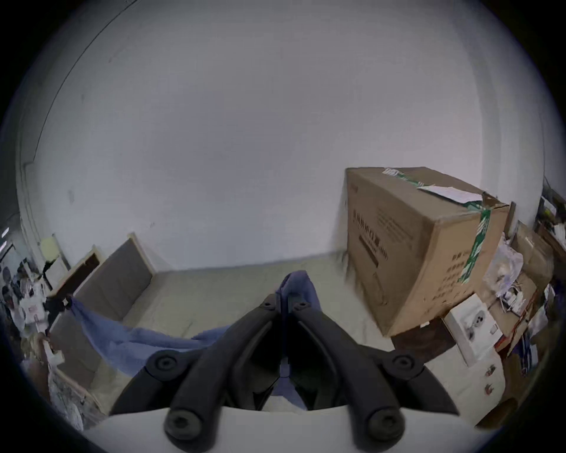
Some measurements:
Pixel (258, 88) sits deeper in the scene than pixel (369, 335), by 10cm.
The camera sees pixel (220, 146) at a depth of 74cm.
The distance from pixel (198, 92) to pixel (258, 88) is 31cm.
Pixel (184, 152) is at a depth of 74cm.
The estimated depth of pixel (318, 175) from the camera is 81cm.
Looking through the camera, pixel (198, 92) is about 59cm away.
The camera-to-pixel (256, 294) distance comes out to 81cm.
